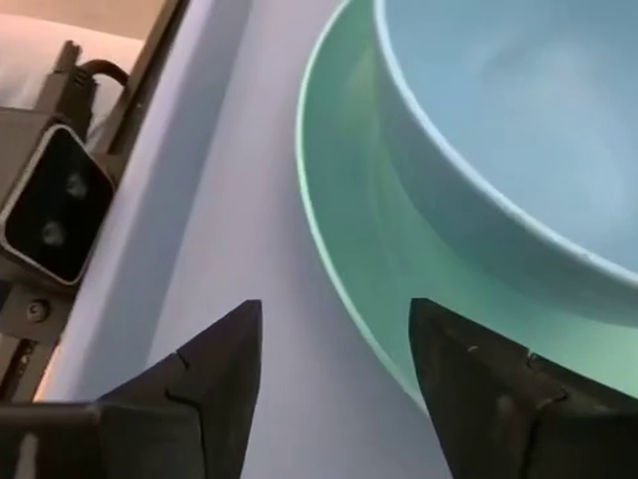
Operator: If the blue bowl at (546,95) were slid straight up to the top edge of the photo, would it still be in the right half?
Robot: yes
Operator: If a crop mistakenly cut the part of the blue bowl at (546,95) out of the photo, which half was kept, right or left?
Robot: left
